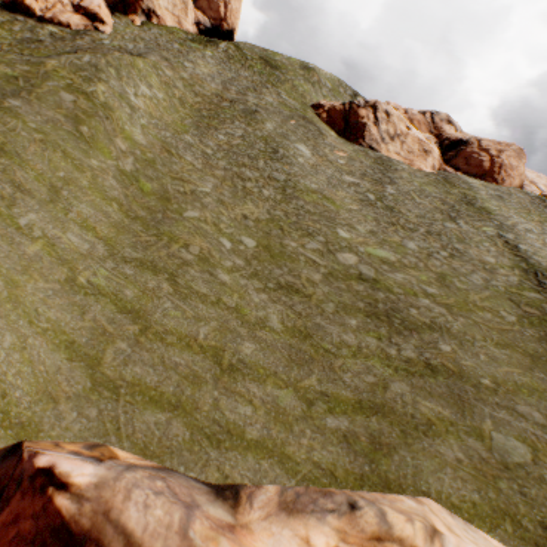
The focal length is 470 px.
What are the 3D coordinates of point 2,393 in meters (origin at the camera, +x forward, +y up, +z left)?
(11.24, -2.81, 6.45)

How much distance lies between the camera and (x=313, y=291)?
22751mm

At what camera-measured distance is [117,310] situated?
16.5 metres

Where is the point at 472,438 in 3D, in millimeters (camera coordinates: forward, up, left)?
(15895, -5186, -6314)

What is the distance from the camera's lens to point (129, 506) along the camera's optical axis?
24.7ft

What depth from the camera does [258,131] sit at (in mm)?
41584

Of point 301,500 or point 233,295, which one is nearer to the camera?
point 301,500

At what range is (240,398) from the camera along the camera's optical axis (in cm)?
1510

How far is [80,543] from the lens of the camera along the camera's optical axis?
687cm

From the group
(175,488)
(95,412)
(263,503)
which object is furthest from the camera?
(95,412)

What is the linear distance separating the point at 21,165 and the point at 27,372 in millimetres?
11318

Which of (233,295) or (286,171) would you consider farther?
(286,171)

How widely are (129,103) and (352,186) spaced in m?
18.7

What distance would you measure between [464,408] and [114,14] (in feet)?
217

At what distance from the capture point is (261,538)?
880 cm

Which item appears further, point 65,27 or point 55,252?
point 65,27

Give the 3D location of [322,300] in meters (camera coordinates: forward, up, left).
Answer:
(22.25, -1.15, -2.22)

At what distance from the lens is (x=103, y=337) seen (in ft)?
49.6

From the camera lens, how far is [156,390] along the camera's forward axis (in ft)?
46.2

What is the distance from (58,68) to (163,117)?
8.46 meters

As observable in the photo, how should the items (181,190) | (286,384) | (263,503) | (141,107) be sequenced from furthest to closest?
1. (141,107)
2. (181,190)
3. (286,384)
4. (263,503)

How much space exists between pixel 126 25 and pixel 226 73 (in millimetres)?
15148

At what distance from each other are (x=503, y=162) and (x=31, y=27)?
181 feet
